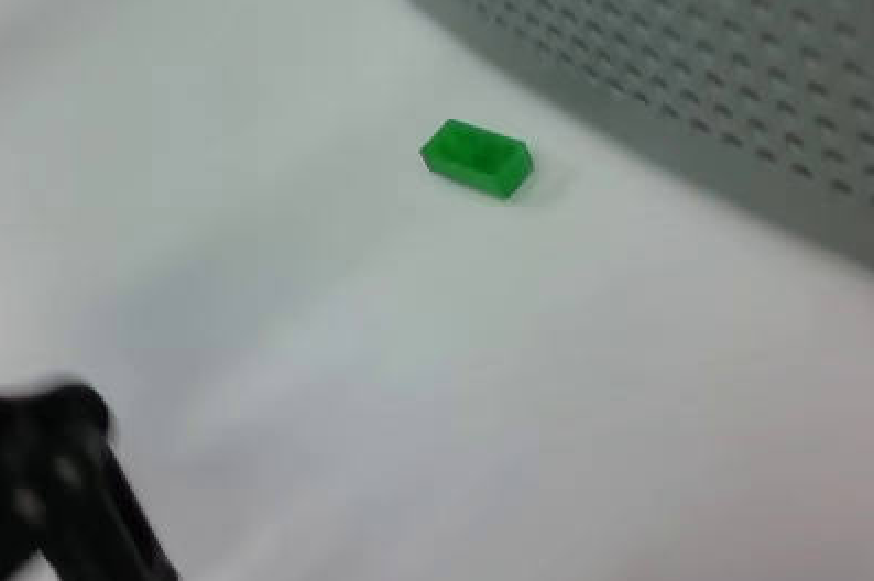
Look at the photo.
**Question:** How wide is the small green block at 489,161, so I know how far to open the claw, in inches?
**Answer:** approximately 0.7 inches

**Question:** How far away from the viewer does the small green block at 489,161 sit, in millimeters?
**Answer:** approximately 390 millimeters

